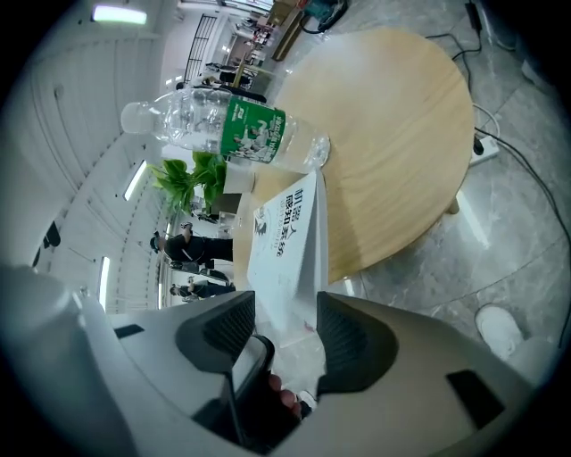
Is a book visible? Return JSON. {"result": true}
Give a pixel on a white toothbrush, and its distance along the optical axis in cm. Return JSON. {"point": null, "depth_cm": null}
